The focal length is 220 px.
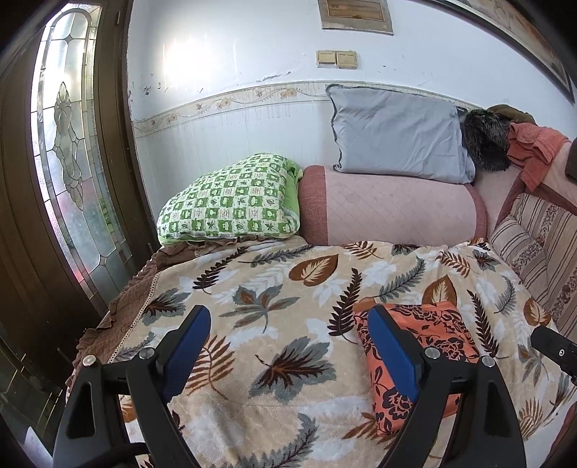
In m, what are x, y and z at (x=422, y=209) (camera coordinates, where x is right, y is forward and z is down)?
(0.482, 0.681, -0.138)

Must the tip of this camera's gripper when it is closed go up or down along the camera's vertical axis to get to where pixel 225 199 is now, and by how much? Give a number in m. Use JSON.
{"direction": "up", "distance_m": 0.191}

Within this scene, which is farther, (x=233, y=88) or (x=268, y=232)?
(x=233, y=88)

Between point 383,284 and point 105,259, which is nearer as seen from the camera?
point 383,284

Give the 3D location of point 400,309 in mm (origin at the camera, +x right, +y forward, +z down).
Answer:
(238, 413, 131)

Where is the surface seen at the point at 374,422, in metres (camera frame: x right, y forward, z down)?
(0.137, 0.248, 0.275)

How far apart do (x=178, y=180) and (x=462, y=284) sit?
1318 millimetres

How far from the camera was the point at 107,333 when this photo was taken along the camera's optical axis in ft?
1.30

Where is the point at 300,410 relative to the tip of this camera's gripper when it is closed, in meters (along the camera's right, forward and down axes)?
(0.020, 0.155, 0.226)

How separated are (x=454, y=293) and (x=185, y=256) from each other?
0.79m

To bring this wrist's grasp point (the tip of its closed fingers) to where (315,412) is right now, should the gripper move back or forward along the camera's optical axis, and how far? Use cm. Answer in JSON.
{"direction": "forward", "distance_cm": 14.9}

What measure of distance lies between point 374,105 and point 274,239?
2.117 feet

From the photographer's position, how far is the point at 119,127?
2.424ft

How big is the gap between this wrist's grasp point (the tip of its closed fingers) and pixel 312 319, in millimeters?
361

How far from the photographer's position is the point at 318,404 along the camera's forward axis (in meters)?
0.29

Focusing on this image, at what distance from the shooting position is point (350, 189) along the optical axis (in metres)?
0.73

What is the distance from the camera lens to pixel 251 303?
1.692 ft

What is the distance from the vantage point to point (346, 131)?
733mm

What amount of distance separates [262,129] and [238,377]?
0.93 m

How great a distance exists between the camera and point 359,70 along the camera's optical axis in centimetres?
68.4

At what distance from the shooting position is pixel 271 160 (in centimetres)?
80.9

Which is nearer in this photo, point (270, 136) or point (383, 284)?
point (383, 284)

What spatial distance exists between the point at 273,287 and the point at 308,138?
0.67m

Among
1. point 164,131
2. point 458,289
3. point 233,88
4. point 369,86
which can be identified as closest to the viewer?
point 458,289

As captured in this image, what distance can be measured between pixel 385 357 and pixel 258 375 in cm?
33.2

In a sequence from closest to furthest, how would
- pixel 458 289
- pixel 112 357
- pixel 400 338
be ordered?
pixel 400 338, pixel 112 357, pixel 458 289

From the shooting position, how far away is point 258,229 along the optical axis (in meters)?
0.67
